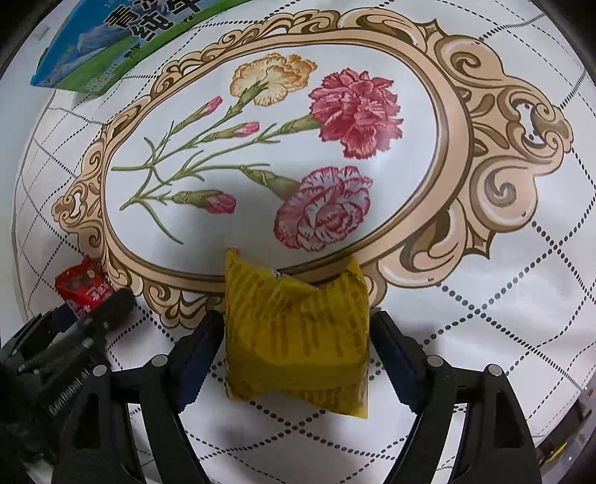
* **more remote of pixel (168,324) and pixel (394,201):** pixel (168,324)
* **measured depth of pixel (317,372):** 3.7 inches
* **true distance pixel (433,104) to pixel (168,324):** 8.2 inches
